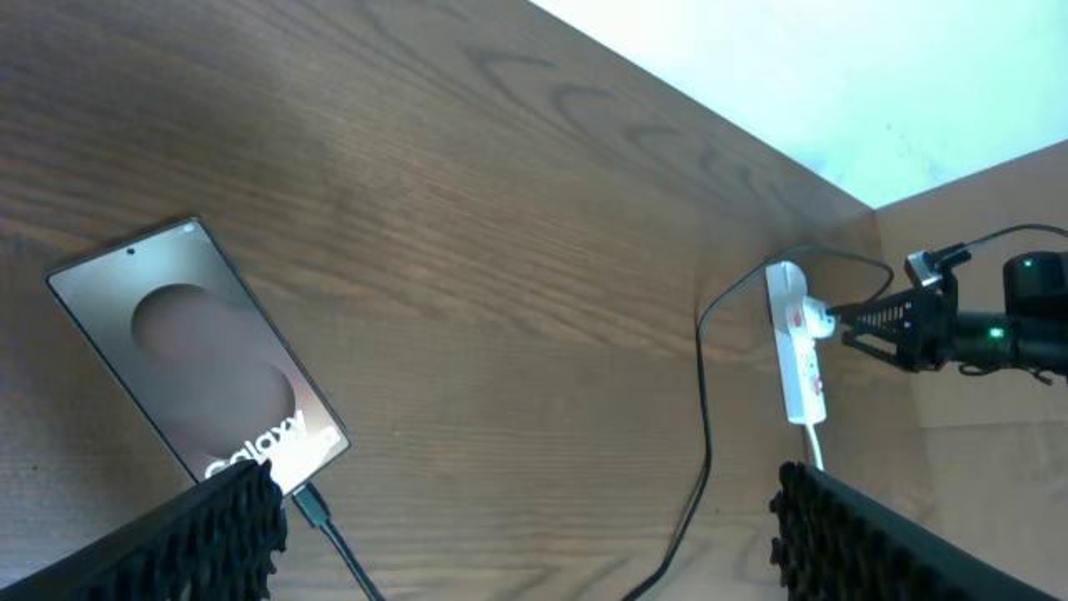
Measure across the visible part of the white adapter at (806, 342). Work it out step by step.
Actual size ≈ 20.1 cm
Endpoints: (795, 264), (819, 421)
Apparent size = sqrt((819 - 795)^2 + (421 - 264)^2) = 159 px
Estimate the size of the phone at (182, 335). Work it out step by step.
Actual size ≈ 16.0 cm
Endpoints: (121, 248), (291, 491)
Apparent size = sqrt((291 - 121)^2 + (491 - 248)^2) = 297 px
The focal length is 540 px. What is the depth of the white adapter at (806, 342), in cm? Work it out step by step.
Depth = focal length * actual size / apparent size = 540 * 20.1 / 159 = 68.3 cm
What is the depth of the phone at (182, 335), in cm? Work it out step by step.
Depth = focal length * actual size / apparent size = 540 * 16.0 / 297 = 29.1 cm
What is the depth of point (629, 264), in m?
0.552
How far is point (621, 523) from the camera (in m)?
0.463
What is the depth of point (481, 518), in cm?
38.3
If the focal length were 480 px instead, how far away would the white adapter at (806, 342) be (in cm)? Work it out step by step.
Depth = focal length * actual size / apparent size = 480 * 20.1 / 159 = 60.7 cm
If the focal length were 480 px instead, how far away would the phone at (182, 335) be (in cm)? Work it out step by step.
Depth = focal length * actual size / apparent size = 480 * 16.0 / 297 = 25.9 cm
